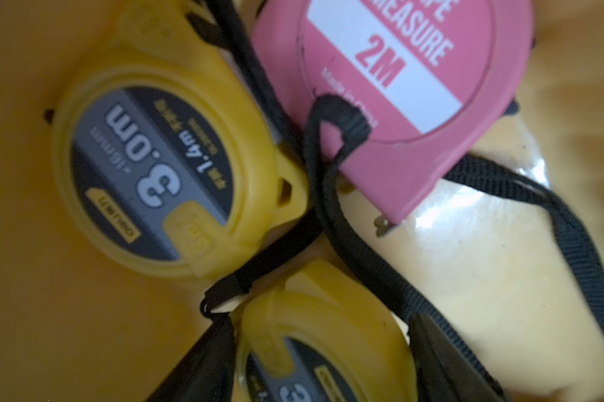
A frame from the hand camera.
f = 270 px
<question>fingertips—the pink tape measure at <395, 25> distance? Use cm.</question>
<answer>9.0 centimeters.</answer>
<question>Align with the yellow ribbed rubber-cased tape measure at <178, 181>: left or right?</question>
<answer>Left.</answer>
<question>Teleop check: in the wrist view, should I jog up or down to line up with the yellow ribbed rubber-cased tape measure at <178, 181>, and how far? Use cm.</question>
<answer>Up 5.9 centimeters.</answer>
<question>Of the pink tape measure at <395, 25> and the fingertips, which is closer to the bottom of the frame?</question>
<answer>The fingertips.</answer>
